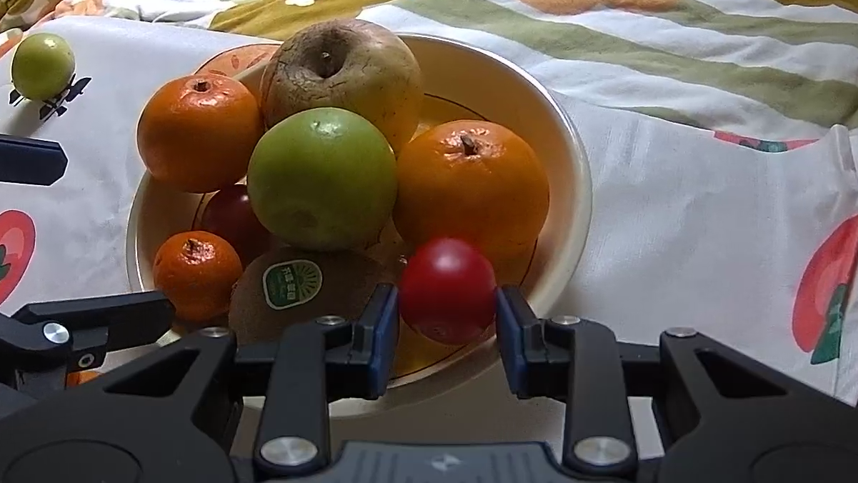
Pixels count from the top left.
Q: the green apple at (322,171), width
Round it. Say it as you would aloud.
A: Five centimetres
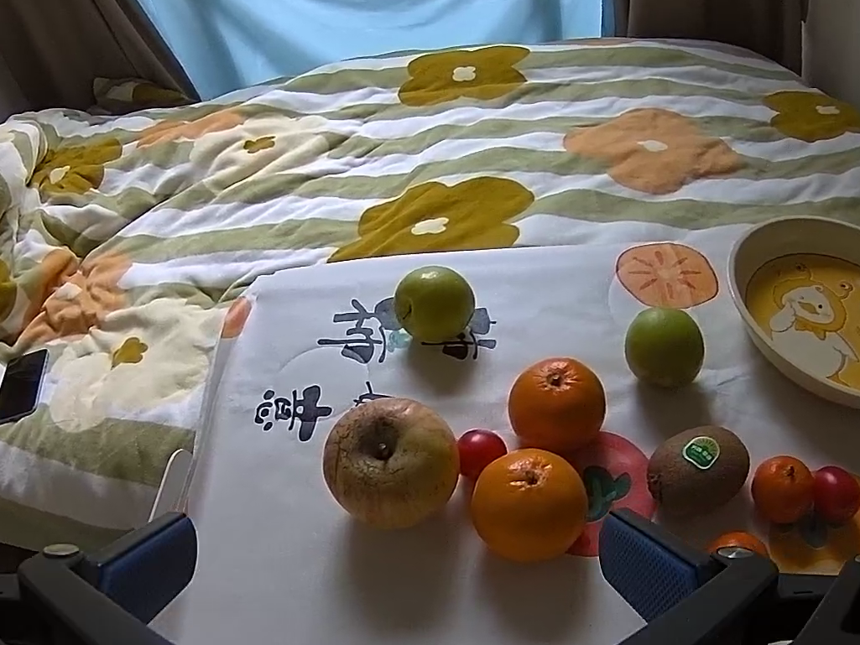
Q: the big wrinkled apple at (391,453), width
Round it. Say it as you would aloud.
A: Seven centimetres
